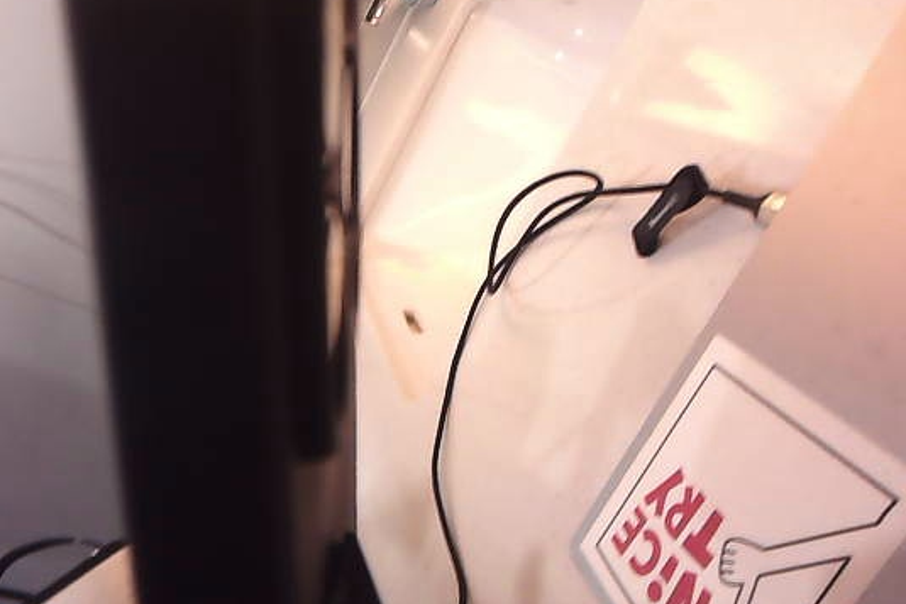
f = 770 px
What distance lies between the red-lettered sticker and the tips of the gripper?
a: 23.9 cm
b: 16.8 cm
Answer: b: 16.8 cm
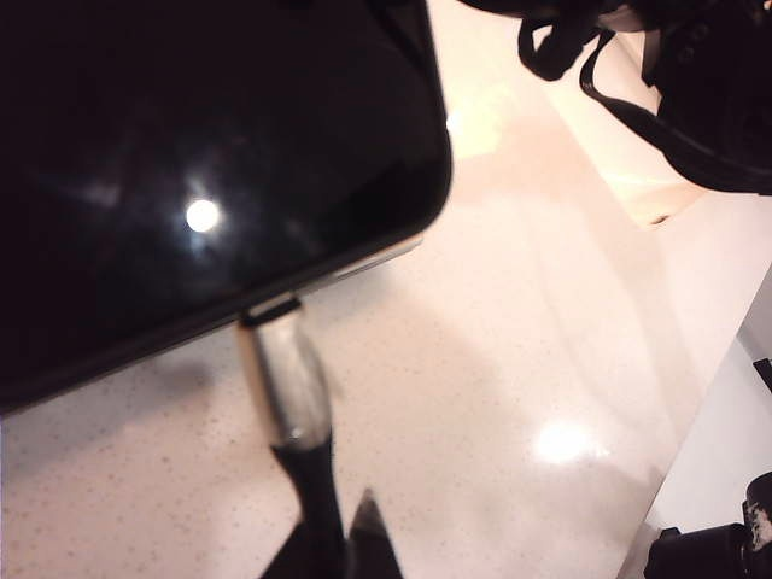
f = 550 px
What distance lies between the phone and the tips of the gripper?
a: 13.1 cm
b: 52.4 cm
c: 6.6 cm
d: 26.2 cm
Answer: c: 6.6 cm
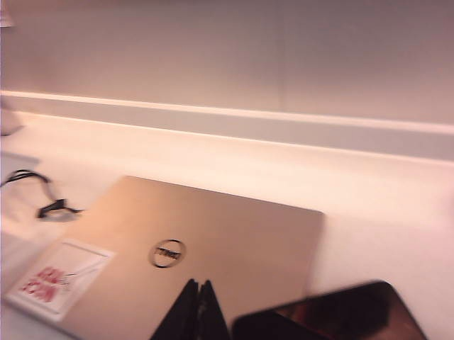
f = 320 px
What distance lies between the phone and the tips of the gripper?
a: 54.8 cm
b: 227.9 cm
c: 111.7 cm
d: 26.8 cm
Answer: d: 26.8 cm
